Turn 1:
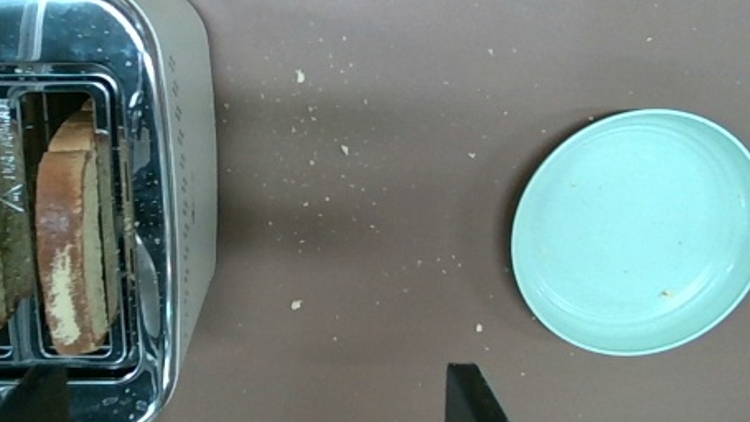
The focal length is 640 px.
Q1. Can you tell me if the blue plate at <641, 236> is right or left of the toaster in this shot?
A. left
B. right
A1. B

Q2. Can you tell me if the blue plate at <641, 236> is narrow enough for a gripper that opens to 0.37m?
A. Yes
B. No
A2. A

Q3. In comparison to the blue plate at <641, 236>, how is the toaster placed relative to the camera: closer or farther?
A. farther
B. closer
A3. B

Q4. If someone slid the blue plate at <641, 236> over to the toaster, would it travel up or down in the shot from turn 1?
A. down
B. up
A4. B

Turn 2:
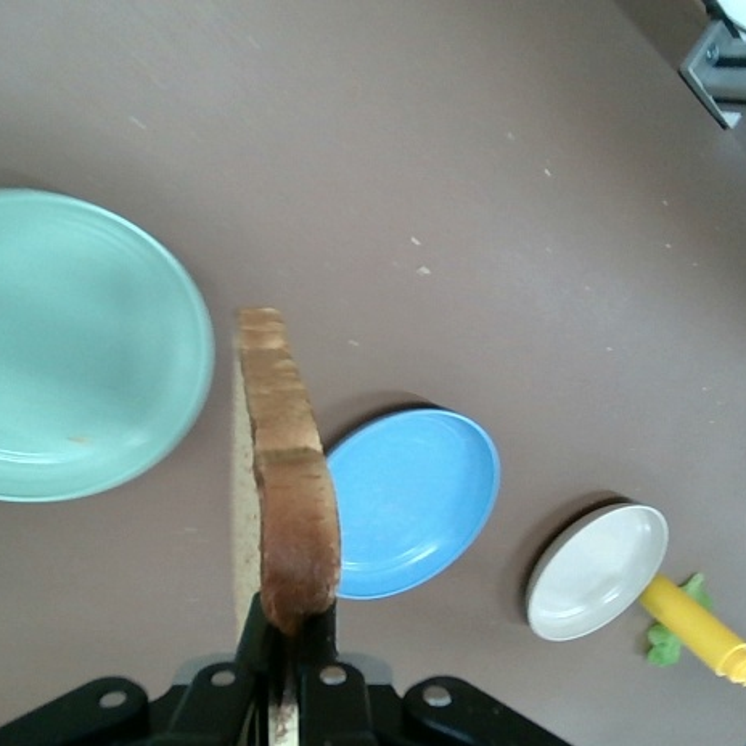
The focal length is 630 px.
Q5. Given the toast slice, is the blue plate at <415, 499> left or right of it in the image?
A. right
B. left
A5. A

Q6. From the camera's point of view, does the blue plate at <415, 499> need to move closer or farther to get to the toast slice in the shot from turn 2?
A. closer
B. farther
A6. A

